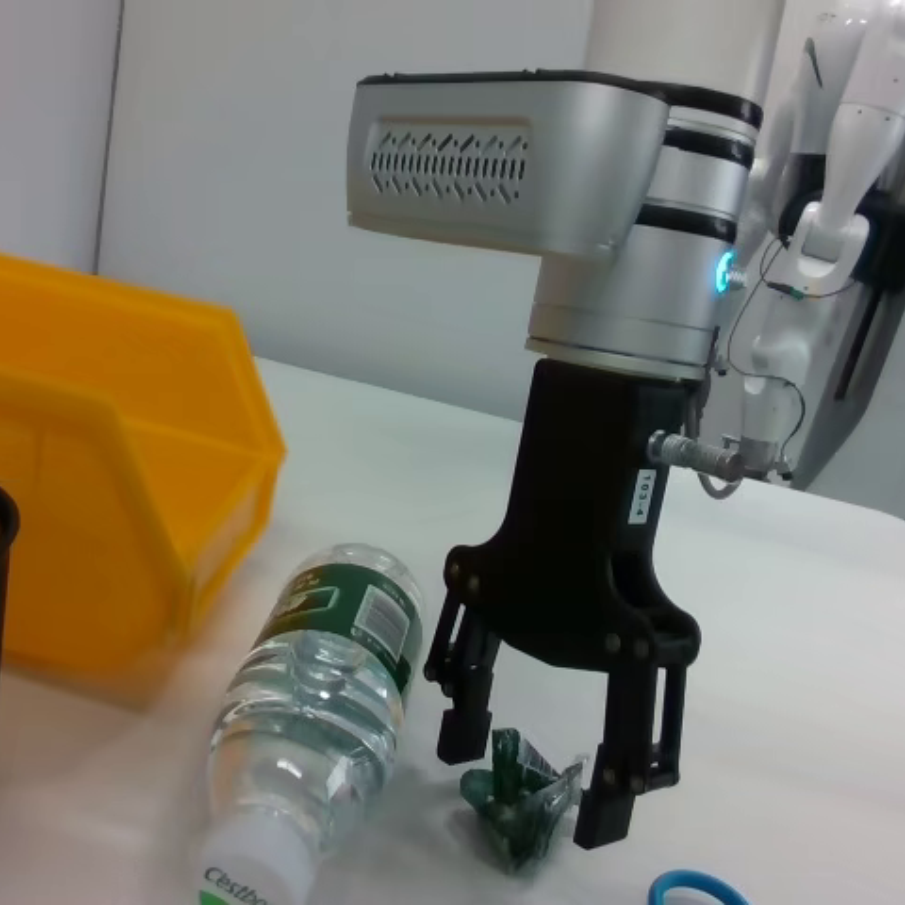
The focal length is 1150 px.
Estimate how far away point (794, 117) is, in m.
1.956
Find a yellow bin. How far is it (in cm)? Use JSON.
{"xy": [129, 542], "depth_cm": 40.6}
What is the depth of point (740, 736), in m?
0.491
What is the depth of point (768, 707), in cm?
51.7
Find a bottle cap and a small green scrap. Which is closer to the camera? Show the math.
Bottle cap: pixel (259, 862), depth ~ 30.8 cm
Small green scrap: pixel (523, 796), depth ~ 39.4 cm
Comparison: 30.8 < 39.4
Closer to the camera: bottle cap
